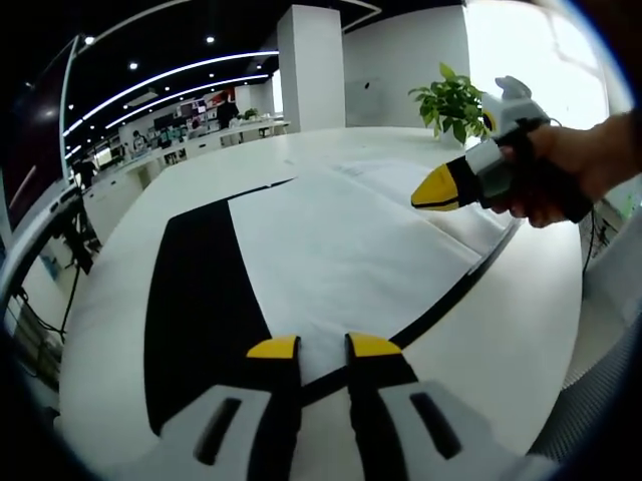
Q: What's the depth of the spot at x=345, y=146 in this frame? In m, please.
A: 0.589 metres
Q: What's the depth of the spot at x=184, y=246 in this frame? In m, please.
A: 0.219 metres
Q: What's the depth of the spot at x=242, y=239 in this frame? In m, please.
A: 0.219 metres
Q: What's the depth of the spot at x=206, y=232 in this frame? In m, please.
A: 0.238 metres
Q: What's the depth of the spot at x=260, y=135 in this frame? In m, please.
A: 4.282 metres
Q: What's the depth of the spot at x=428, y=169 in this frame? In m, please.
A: 0.355 metres
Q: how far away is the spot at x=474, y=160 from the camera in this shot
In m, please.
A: 0.131 metres
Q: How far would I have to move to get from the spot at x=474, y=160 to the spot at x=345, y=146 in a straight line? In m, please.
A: 0.509 metres
